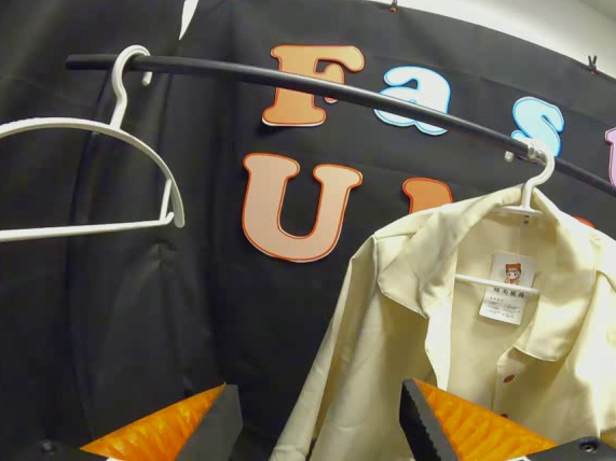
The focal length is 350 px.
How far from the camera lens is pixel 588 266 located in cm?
26.3

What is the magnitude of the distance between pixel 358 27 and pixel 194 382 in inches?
55.25

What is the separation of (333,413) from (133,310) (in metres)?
0.659

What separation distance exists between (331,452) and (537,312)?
32.7 cm

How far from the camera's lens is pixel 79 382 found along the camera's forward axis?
0.804ft

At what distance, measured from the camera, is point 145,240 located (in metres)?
0.857

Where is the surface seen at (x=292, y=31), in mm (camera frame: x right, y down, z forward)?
(-53, -704, 909)

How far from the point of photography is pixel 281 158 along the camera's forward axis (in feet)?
2.957

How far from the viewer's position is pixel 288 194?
2.965 feet

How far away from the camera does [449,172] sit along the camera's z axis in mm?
858

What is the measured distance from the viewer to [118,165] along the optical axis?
2.446ft

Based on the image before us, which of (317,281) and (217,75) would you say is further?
(317,281)

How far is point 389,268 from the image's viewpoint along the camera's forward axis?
371 millimetres

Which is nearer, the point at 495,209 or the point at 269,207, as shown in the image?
the point at 495,209

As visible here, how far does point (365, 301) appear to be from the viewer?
1.326 ft

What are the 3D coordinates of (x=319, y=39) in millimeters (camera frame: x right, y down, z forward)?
(31, -664, 903)

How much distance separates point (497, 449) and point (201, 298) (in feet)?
3.235

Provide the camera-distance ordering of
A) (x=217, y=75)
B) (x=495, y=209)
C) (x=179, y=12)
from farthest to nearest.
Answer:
(x=179, y=12) > (x=495, y=209) > (x=217, y=75)

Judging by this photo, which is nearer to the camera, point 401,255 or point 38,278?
point 401,255

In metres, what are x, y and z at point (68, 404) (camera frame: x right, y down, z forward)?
(-0.586, 0.477, 0.580)

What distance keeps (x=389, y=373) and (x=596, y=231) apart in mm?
301

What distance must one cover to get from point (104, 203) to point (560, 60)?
1.455 meters

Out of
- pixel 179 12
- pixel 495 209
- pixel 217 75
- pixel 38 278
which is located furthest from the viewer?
pixel 179 12
